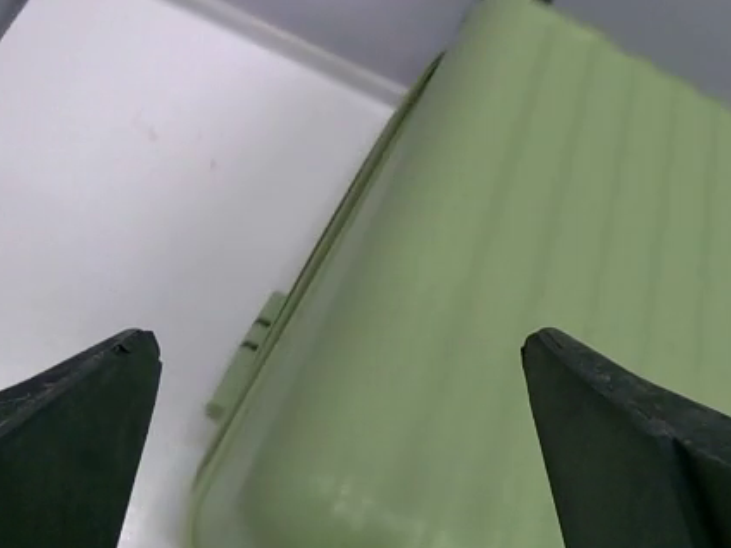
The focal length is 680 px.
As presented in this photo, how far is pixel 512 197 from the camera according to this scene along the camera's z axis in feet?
1.073

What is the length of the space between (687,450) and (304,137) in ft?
1.714

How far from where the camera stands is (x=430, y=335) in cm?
27.8

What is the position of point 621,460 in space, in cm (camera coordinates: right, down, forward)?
(3.7, 2.7, 9.6)

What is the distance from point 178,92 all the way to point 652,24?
38.2cm

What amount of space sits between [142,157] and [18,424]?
451 mm

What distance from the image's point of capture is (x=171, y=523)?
427 mm

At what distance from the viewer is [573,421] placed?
0.118 m

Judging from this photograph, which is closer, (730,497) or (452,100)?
(730,497)

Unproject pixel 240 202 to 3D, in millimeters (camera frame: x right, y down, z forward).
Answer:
(-98, -56, 530)

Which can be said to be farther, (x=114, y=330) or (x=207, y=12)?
(x=207, y=12)

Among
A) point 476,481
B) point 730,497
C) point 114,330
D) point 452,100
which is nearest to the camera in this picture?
point 730,497

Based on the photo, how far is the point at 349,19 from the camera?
0.581m

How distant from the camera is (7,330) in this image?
43.2 centimetres

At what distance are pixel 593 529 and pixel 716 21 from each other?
521 mm

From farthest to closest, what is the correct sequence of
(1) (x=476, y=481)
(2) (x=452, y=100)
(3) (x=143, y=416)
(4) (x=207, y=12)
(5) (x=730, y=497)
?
1. (4) (x=207, y=12)
2. (2) (x=452, y=100)
3. (1) (x=476, y=481)
4. (3) (x=143, y=416)
5. (5) (x=730, y=497)

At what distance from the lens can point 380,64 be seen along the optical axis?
620 mm

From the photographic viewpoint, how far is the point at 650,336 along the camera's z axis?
320mm

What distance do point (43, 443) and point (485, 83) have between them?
1.020 feet

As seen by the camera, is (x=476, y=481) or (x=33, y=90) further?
(x=33, y=90)

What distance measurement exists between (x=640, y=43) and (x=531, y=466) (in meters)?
0.415

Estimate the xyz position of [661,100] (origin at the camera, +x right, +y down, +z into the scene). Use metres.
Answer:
(0.176, -0.103, 0.398)

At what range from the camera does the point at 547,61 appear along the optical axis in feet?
1.251
